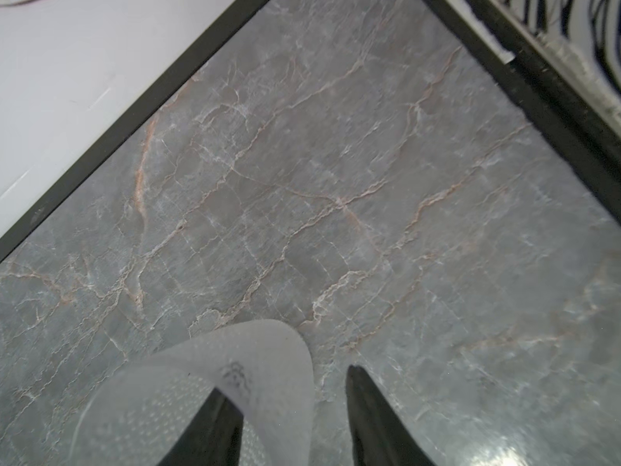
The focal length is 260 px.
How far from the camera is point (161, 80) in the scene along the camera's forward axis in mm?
208

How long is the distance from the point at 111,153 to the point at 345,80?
7.87 inches

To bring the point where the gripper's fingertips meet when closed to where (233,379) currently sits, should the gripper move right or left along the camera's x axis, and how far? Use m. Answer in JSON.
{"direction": "left", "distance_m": 0.018}

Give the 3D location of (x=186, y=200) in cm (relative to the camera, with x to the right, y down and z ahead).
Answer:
(-9.3, -2.3, 18.8)

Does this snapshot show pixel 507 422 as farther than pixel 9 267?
No

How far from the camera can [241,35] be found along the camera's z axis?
18.6cm

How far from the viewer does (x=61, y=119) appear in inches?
7.74

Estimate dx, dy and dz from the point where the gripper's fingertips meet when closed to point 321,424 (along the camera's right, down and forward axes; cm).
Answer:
(1.4, 6.1, 6.8)

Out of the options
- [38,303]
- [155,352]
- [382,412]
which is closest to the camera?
[382,412]

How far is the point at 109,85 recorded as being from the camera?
19.7 cm

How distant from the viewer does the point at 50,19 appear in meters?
0.150

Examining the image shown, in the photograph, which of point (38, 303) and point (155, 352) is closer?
point (155, 352)

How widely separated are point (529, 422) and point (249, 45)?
0.272m

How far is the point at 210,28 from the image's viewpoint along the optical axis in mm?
201

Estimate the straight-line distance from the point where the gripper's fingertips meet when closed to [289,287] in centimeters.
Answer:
7.8

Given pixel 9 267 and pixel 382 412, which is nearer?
pixel 382 412

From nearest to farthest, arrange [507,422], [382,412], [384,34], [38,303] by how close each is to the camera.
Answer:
[382,412] → [507,422] → [384,34] → [38,303]

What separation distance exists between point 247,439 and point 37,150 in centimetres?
27.0

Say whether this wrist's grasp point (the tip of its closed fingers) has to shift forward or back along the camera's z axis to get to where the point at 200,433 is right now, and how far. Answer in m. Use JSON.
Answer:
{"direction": "back", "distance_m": 0.032}

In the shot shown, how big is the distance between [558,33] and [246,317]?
0.267 meters

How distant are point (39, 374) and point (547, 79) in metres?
0.447

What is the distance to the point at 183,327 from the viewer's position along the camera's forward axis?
18.4 centimetres

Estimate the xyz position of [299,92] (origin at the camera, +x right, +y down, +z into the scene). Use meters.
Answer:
(-0.008, -0.089, 0.175)

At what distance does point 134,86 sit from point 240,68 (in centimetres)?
10.0

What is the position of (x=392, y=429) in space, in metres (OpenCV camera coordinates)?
(0.020, 0.045, 0.066)

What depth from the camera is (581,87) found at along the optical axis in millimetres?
184

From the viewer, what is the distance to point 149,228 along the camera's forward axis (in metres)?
0.193
